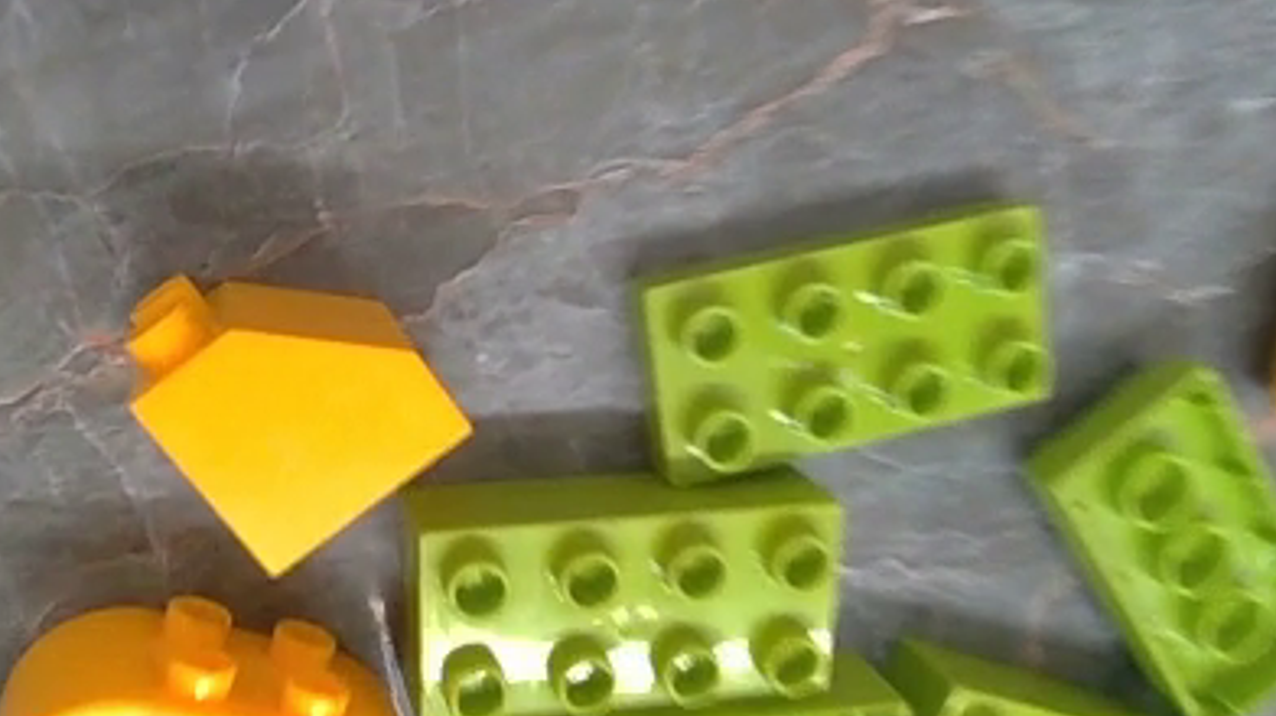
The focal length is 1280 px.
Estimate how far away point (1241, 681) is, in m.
0.22
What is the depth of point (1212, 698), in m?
0.22
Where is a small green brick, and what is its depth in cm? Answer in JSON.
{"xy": [587, 593], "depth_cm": 18.3}
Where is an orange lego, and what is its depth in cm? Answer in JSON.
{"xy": [297, 408], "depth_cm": 15.6}
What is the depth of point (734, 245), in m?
0.20
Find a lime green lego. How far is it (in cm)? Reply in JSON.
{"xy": [1160, 489], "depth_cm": 21.2}
